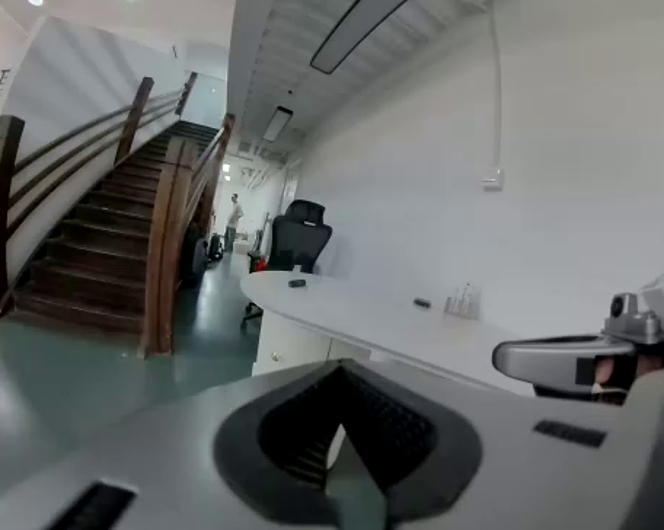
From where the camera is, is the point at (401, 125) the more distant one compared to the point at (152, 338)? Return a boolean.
true

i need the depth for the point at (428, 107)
1110mm or so.

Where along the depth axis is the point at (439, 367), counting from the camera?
Somewhere near 381mm.

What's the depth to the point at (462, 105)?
I'd estimate 899mm.

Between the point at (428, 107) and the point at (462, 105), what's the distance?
267mm or so.

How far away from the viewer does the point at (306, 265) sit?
1844mm, roughly.

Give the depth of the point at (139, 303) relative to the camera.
Roughly 1308mm.

